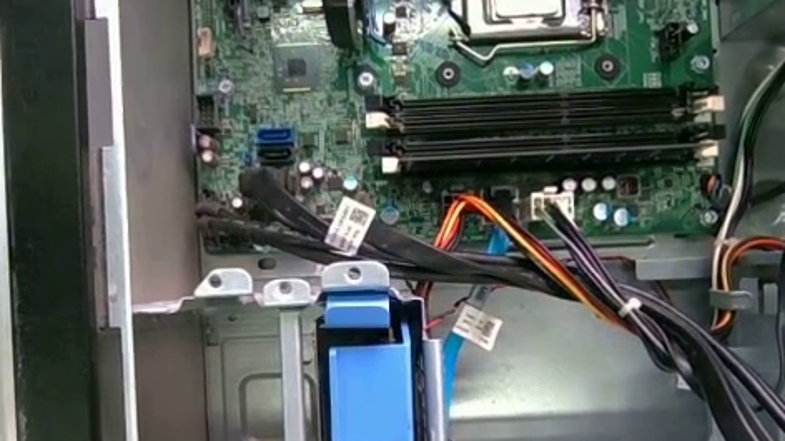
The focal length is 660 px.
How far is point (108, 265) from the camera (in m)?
0.160
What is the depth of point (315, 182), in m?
0.308
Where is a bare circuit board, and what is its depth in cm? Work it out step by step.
Pixel: (516, 52)
Edges: (197, 56), (712, 56)
Span in the image = 712 - 197 = 515 px
Actual span ≈ 24.3 cm
Depth = focal length · actual span / span in the image = 660 · 24.3 / 515 = 31.1 cm
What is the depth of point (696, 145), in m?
0.292
